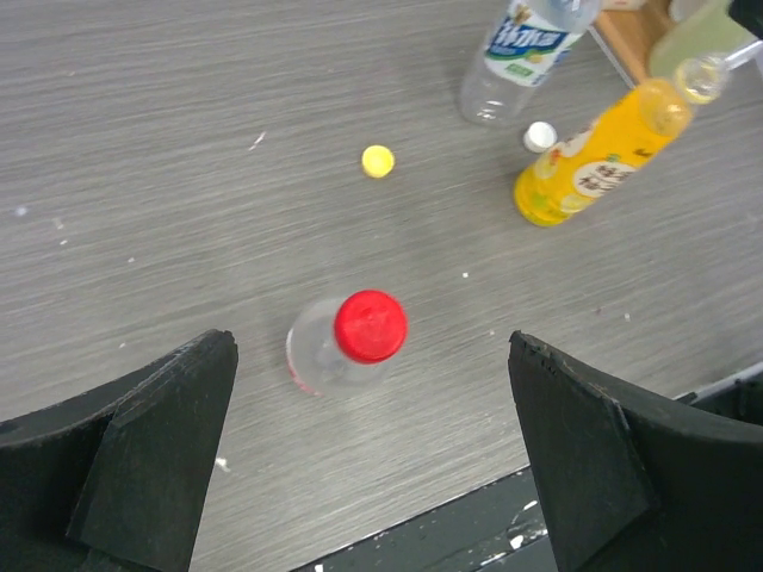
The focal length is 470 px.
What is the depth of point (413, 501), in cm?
40.8
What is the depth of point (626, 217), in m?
0.523
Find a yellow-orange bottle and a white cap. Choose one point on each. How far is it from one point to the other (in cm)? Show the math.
Yellow-orange bottle: at (590, 167), depth ≈ 39.3 cm
White cap: at (540, 136), depth ≈ 50.8 cm
Gap in the image plane ≈ 6.4 cm
Depth gap = 50.8 − 39.3 = 11.5 cm
Straight-line distance = √(gap in the image plane² + depth gap²) = √(6.4² + 11.5²) = 13.2 cm
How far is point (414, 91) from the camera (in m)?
0.499
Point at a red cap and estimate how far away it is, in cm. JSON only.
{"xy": [370, 325], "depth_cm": 19.7}
